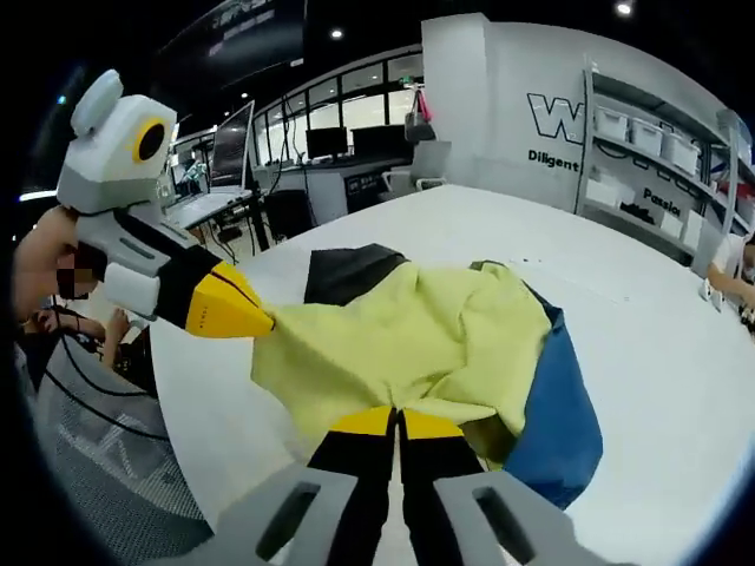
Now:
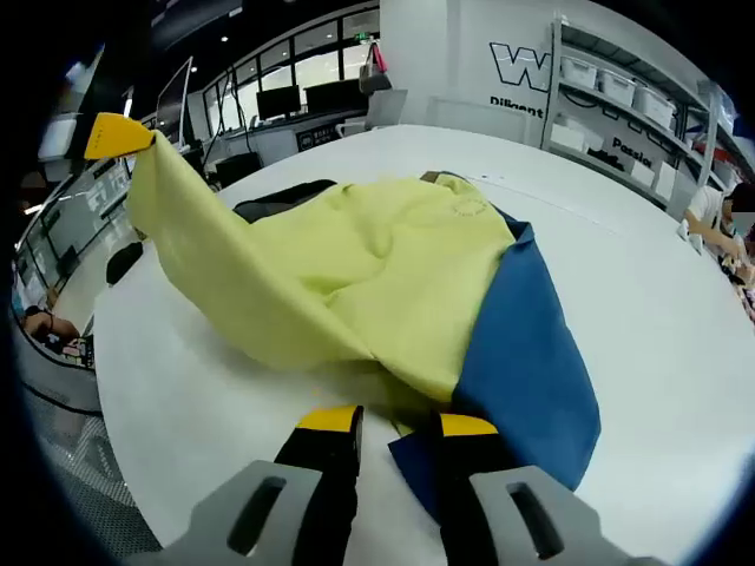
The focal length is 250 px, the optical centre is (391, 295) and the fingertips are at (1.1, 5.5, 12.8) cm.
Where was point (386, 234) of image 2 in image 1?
[458, 323]
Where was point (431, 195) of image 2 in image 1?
[482, 283]
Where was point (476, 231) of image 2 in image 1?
[522, 318]
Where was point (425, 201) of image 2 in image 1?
[479, 289]
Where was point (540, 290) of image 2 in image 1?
[568, 367]
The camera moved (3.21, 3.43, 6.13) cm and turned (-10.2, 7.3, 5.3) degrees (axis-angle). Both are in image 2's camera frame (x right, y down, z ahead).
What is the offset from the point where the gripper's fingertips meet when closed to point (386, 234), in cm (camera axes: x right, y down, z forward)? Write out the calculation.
Match in image 1: (458, 323)
Lens distortion: too large to triangulate
Estimated depth ≈ 20.8 cm
Right of the camera ≈ -0.5 cm
Down from the camera ≈ -5.2 cm
Offset = (right, down, depth) − fingertips = (-0.5, -5.2, 20.8) − (1.1, 5.5, 12.8) = (-1.6, -10.7, 8.0) cm
Would closing now pinch that exact spot? no
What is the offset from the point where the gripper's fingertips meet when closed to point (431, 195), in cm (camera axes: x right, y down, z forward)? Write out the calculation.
Match in image 1: (482, 283)
Lens distortion: too large to triangulate
Estimated depth ≈ 24.6 cm
Right of the camera ≈ 4.1 cm
Down from the camera ≈ -10.6 cm
Offset = (right, down, depth) − fingertips = (4.1, -10.6, 24.6) − (1.1, 5.5, 12.8) = (3.0, -16.1, 11.8) cm
Would closing now pinch that exact spot? no
